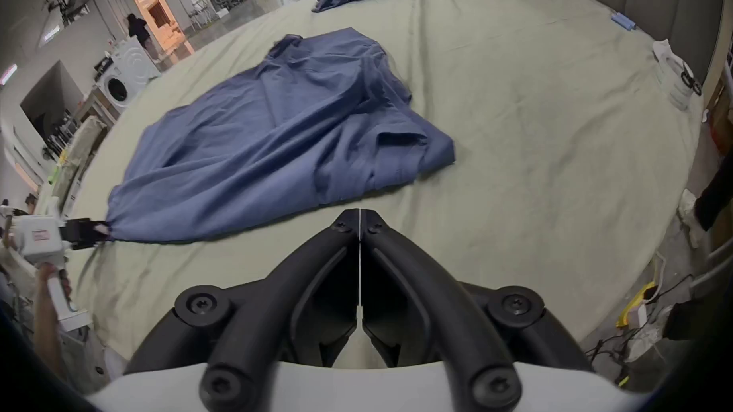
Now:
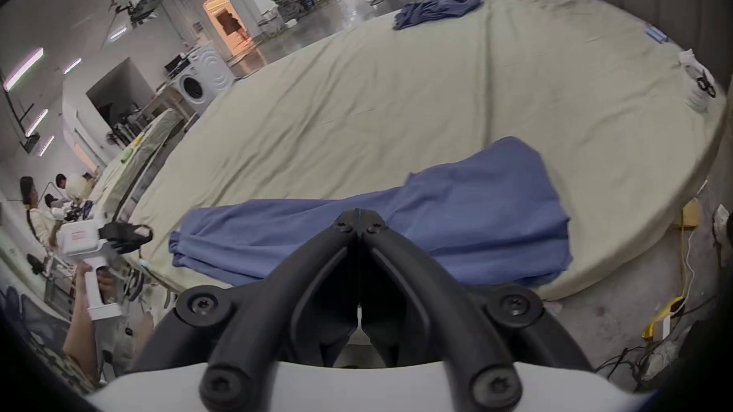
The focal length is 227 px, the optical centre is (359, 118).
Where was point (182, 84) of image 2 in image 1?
[106, 87]
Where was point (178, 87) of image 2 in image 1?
[103, 90]
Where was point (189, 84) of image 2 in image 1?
[114, 86]
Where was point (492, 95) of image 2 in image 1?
[428, 92]
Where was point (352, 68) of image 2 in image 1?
[256, 60]
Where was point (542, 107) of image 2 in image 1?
[502, 109]
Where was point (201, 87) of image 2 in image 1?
[125, 88]
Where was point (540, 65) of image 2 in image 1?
[493, 50]
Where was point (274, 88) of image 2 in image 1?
[178, 89]
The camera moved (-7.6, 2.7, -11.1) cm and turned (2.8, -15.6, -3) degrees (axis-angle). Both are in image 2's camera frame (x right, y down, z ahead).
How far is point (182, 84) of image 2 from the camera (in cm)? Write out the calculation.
Match in image 1: (106, 87)
Lens distortion: too large to triangulate
Depth ~ 247.2 cm
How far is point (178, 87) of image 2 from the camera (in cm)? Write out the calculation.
Match in image 1: (103, 90)
Lens distortion: too large to triangulate
Depth ~ 249.3 cm
